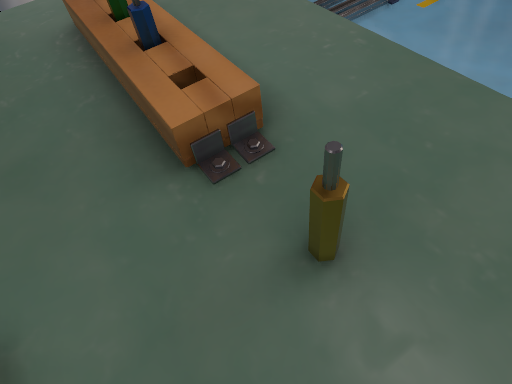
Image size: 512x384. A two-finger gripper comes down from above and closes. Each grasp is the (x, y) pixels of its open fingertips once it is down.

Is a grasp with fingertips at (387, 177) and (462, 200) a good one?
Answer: No

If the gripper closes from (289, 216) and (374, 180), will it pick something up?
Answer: Yes

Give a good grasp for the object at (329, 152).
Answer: [[288, 191], [372, 199]]

